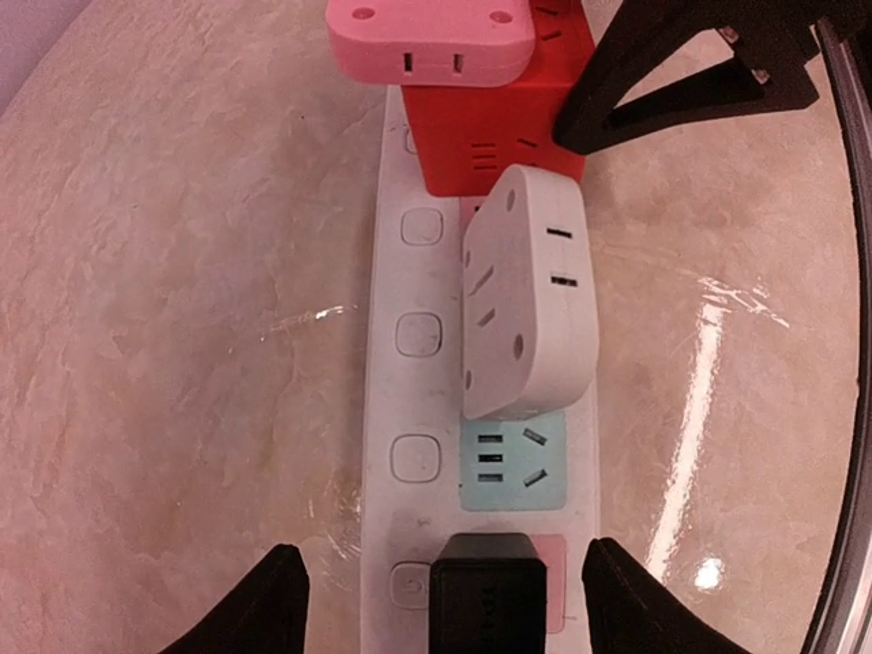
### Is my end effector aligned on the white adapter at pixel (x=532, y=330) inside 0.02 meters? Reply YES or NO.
NO

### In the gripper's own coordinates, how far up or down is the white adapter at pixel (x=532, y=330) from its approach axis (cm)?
4.1 up

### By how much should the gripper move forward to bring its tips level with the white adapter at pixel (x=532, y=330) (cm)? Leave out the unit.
2.9

